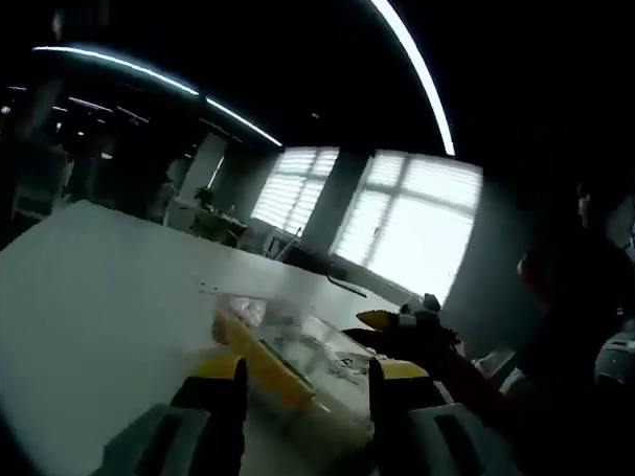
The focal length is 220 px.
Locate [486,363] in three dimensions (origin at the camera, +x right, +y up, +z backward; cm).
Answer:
(85.3, -59.4, -72.1)

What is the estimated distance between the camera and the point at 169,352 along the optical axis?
0.672 ft

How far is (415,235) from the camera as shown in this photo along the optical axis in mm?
2477

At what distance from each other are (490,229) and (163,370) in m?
2.71

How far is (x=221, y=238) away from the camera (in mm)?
3266

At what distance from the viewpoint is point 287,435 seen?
0.16 m

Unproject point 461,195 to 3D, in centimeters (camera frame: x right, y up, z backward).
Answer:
(173.0, 55.1, -222.5)

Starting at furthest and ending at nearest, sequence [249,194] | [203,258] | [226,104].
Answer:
[249,194] > [226,104] > [203,258]

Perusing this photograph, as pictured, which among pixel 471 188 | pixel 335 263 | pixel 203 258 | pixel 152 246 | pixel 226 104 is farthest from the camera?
pixel 226 104

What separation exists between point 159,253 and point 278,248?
2.71m

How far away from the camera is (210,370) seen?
0.259 ft

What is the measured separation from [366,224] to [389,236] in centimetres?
40.3

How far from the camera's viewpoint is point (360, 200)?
3.16 m

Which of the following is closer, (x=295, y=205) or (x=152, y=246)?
(x=152, y=246)

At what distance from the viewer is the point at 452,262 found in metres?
2.11

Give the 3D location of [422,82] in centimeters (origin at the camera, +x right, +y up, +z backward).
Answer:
(86.1, 131.1, -134.5)

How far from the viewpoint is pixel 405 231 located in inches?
101.63

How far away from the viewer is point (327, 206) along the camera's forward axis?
3.46 meters

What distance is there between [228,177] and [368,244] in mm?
4439

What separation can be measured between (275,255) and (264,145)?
3.55m

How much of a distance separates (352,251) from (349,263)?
166 millimetres

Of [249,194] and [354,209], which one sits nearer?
[354,209]
